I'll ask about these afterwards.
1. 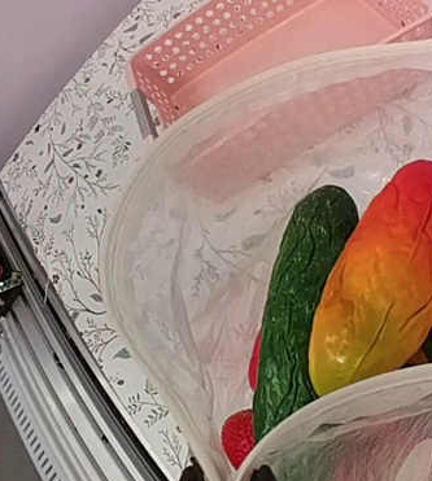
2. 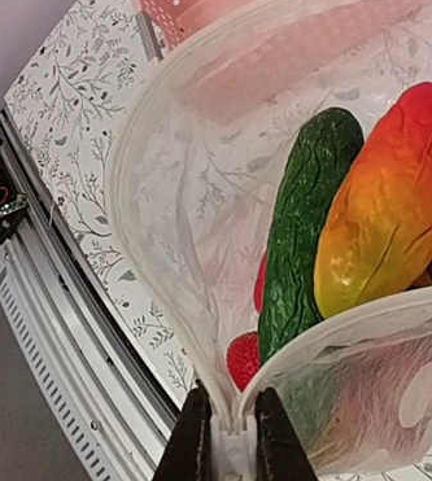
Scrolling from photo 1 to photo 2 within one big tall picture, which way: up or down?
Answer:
down
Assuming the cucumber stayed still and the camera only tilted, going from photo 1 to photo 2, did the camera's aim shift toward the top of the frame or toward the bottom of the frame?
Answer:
toward the bottom of the frame
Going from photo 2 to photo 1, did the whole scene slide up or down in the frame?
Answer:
down
